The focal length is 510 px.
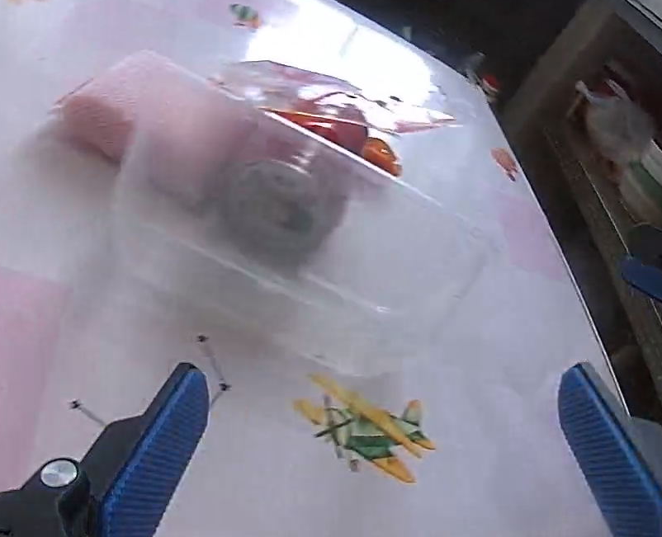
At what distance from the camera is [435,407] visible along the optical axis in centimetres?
26.0

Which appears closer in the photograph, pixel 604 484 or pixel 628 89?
pixel 604 484

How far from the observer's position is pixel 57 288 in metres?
0.205

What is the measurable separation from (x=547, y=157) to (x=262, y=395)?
1181 mm

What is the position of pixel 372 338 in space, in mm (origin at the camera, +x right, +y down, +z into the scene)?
(22, 38, 273)

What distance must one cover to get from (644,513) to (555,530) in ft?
0.676

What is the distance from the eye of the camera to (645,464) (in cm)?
7.5

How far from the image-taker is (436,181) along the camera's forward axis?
410mm

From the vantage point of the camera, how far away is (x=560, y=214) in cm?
133.2

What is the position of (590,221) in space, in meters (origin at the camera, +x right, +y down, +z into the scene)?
(0.511, -0.089, 0.909)

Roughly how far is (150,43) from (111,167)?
150 mm

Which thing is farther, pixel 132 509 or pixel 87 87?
pixel 87 87

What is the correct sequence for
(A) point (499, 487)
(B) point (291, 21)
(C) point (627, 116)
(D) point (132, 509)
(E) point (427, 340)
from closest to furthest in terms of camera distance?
(D) point (132, 509), (A) point (499, 487), (E) point (427, 340), (B) point (291, 21), (C) point (627, 116)

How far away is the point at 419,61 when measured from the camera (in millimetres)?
573

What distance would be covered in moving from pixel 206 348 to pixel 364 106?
5.99 inches

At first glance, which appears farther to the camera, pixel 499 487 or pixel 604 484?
pixel 499 487

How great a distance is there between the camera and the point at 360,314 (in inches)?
11.01

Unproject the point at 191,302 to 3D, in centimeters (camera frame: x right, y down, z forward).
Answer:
(-6.7, 1.6, 23.6)

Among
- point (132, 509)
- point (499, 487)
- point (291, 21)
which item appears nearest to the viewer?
point (132, 509)

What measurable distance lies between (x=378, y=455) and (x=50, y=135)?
0.806ft

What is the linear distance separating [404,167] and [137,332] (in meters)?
0.258

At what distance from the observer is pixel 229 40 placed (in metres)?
0.404

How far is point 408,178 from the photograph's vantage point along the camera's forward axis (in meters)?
0.391
